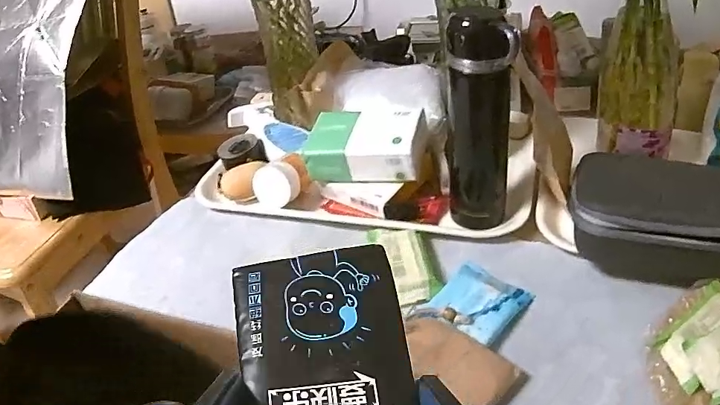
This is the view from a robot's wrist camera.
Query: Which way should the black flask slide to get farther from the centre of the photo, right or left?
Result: right
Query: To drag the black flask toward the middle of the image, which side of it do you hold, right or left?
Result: left
